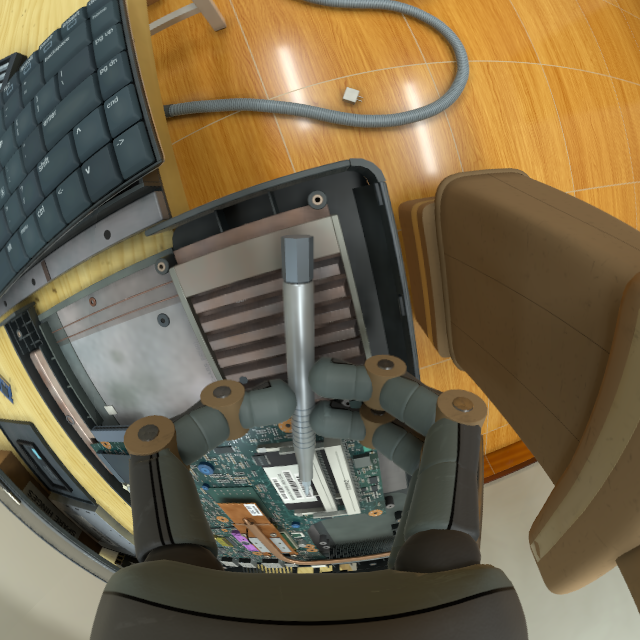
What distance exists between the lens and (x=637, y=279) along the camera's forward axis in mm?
118

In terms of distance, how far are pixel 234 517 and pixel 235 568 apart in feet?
0.546

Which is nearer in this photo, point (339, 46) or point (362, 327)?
point (362, 327)

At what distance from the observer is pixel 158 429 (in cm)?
7.2

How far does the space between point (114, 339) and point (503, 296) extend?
19.55 inches

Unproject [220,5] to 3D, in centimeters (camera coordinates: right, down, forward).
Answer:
(-32.1, -101.5, 51.4)

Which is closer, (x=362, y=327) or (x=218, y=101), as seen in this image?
(x=362, y=327)

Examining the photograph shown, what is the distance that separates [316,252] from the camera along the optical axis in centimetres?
10.7

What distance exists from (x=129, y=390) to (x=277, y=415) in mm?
116

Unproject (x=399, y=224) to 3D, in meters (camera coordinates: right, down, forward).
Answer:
(0.236, -0.284, 0.823)

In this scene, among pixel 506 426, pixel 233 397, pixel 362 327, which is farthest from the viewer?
pixel 506 426

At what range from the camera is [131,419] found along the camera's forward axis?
0.519 ft

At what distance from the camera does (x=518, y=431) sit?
450mm

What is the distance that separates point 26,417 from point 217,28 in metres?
1.060

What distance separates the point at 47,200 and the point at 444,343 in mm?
776

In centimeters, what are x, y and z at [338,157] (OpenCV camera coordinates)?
(5.3, -46.2, 74.8)

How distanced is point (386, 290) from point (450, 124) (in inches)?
35.05

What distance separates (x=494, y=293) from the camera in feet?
1.435

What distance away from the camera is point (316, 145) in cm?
73.5

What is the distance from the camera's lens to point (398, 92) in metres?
0.659

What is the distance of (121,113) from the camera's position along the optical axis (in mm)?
73

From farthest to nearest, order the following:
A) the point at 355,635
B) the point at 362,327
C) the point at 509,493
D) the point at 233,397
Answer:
the point at 509,493 → the point at 362,327 → the point at 233,397 → the point at 355,635

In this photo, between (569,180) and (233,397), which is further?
(569,180)
